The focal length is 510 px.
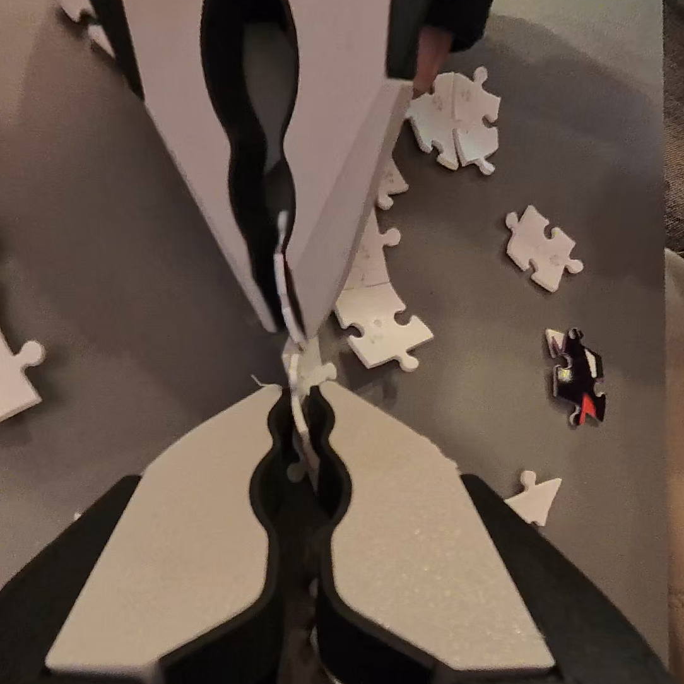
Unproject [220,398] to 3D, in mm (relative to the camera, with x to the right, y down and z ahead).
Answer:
(-36, 18, 144)

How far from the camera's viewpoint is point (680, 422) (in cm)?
26.6

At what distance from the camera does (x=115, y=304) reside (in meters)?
0.139

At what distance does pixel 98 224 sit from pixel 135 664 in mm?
121

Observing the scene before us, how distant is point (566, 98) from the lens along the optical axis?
0.259m

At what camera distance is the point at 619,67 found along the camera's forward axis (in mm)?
285

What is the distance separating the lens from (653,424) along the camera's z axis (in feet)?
0.744

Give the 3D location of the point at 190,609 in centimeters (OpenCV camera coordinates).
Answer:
(-2.1, 3.7, 6.3)

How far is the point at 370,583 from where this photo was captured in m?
0.069

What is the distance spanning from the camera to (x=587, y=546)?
0.190 m

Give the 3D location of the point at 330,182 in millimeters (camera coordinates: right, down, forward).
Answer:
(-4, -33, 120)

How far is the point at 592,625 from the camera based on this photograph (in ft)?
0.214

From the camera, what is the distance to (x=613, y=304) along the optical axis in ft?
0.774
